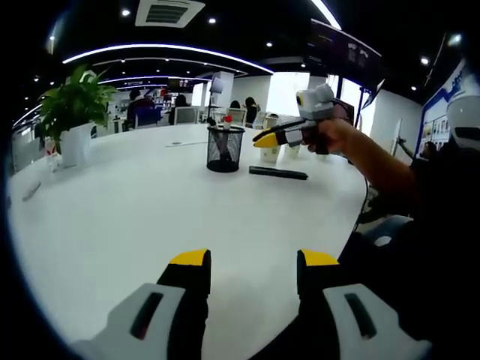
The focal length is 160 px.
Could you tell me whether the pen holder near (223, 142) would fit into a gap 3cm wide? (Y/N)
N

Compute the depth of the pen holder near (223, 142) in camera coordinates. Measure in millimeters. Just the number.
334

